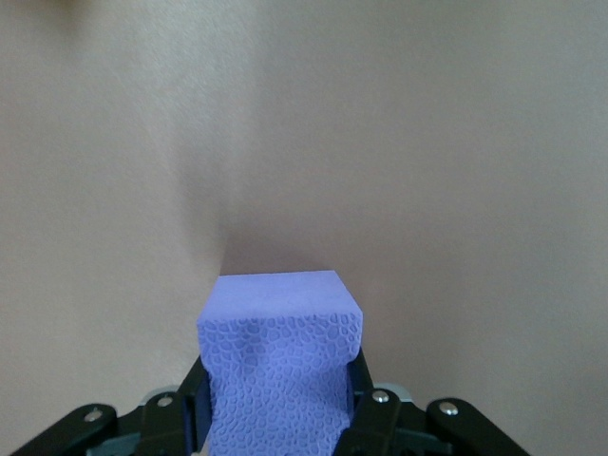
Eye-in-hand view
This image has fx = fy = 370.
1. What is the distance between the camera and the purple block at 275,360? Roughly is fine.
about 0.13 meters
2. please estimate depth for the point at 308,24
Roughly is fine.
about 0.17 meters
3. Let me check the distance from the point at 245,118 to the point at 14,176. Roughly is fine.
about 0.11 meters
4. In the actual world, the point at 227,285 is how far from the purple block at 275,360? Roughly is fine.
about 0.05 meters
